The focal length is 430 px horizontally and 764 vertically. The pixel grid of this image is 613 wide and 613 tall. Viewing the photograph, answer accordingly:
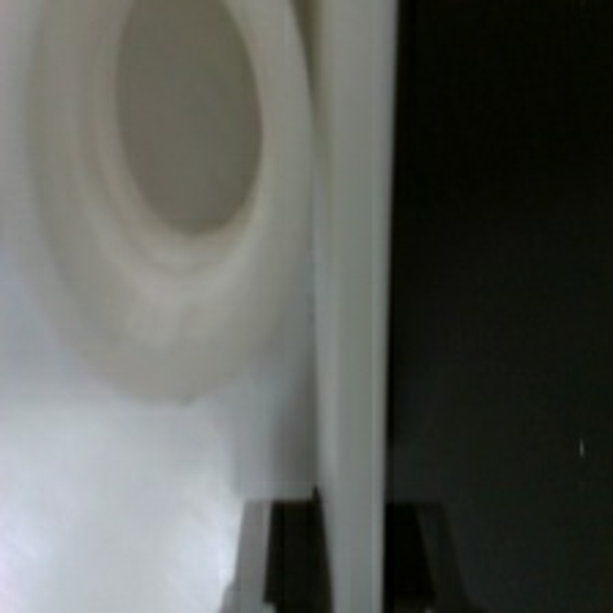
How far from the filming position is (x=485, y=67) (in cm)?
8.3

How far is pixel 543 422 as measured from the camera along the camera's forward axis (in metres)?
0.100

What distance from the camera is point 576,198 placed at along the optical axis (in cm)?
9.1

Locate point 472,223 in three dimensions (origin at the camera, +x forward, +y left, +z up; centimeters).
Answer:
(8.9, -3.3, 0.9)

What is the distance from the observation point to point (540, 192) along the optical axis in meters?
0.090

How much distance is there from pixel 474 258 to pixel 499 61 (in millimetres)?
22

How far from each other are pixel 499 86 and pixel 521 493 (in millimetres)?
55

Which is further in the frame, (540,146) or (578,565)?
(578,565)

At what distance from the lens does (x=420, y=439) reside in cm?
9.2

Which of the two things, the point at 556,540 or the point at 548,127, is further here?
the point at 556,540

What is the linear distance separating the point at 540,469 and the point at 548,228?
0.034m

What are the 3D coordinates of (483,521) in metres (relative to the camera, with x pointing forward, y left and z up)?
(0.104, -0.041, -0.030)

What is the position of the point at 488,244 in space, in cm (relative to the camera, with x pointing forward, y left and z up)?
(9.1, -3.7, 0.7)

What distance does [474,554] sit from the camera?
106 mm

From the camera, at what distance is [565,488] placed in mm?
105

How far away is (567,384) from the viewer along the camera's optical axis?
99 mm

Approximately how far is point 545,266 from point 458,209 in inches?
0.85

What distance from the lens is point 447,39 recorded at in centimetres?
8.2
